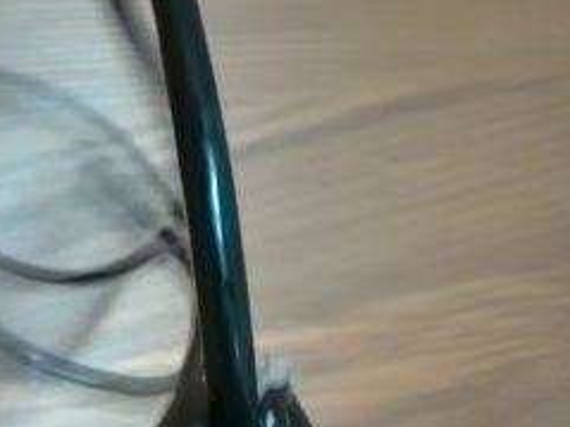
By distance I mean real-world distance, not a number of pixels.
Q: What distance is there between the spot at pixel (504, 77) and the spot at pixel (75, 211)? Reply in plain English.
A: About 0.295 m, straight-line.
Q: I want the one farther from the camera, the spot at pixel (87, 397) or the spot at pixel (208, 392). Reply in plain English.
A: Probably the spot at pixel (87, 397).
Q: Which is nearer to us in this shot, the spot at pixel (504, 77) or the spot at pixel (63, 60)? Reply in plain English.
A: The closer one is the spot at pixel (63, 60).
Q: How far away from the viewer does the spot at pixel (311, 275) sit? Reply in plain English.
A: It's 0.436 m away.
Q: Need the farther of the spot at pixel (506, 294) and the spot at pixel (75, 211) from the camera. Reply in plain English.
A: I'd go with the spot at pixel (506, 294).
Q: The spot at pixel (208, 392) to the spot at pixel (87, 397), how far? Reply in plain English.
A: About 0.311 m apart.
